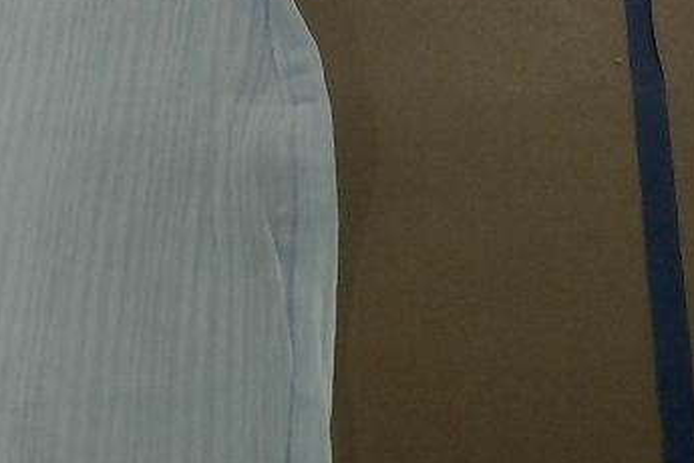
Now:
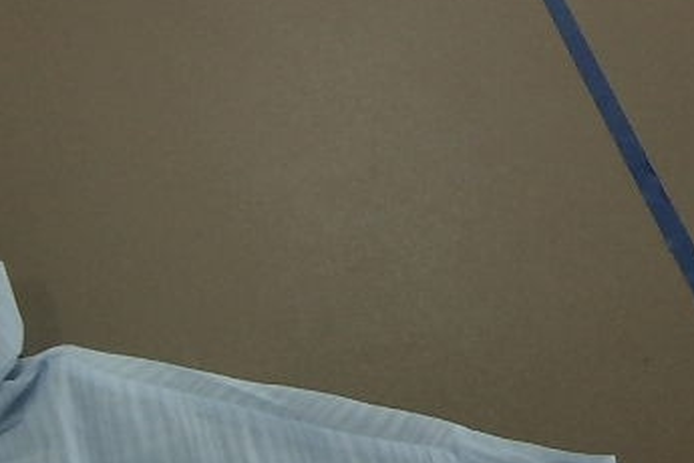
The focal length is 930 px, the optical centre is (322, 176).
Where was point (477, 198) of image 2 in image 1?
out of view
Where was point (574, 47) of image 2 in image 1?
out of view
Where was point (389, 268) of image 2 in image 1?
out of view
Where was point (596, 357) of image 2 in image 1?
out of view
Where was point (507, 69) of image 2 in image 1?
out of view
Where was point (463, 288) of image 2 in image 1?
out of view
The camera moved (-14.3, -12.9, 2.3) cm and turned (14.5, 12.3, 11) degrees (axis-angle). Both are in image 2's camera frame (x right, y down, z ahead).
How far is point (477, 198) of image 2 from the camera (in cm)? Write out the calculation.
Same point in image 1: out of view, so can't triangulate
Depth by eye ≈ 37.7 cm
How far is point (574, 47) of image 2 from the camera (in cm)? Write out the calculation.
Same point in image 1: out of view, so can't triangulate
Depth by eye ≈ 42.4 cm
